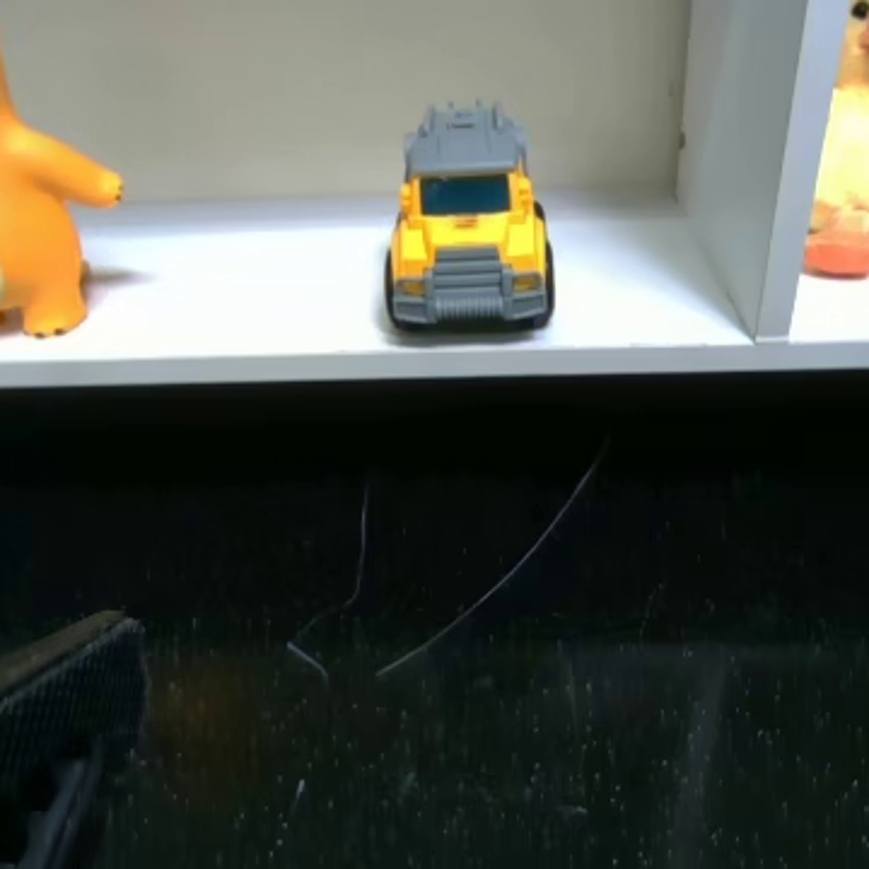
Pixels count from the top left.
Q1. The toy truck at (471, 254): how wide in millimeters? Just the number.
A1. 53

